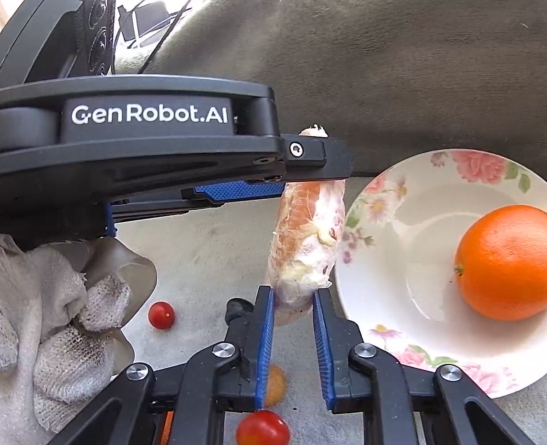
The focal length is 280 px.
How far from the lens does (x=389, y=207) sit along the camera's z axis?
0.19 metres

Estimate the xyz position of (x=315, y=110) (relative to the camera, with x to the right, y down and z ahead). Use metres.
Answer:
(0.031, -0.083, 0.198)

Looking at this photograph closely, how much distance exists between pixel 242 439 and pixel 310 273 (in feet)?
0.35

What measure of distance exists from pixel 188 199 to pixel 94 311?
0.08 metres

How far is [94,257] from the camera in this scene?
7.9 cm

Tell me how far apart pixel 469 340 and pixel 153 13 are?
43.0 centimetres

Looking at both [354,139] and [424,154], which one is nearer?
[424,154]

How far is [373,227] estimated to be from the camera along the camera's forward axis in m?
0.18

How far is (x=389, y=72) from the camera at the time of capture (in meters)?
0.15

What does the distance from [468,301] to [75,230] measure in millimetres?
181

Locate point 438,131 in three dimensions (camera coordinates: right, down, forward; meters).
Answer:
(0.123, -0.069, 0.180)

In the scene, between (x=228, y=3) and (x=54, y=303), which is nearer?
(x=54, y=303)

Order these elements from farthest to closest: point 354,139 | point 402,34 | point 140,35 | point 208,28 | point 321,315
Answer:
point 140,35, point 354,139, point 208,28, point 402,34, point 321,315

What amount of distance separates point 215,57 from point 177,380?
20.4 centimetres

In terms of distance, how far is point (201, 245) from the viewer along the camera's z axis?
0.27 metres

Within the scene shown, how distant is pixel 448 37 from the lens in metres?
0.12

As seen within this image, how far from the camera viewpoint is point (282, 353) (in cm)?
17.4

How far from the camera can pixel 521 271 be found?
91mm

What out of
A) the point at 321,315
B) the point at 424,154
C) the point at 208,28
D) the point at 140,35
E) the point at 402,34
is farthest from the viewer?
the point at 140,35

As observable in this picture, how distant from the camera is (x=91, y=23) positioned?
0.250 feet

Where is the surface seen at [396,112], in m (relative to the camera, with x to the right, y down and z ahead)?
(0.087, -0.080, 0.179)

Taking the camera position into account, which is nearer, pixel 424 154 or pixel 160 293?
pixel 424 154

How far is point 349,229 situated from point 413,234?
0.05 m
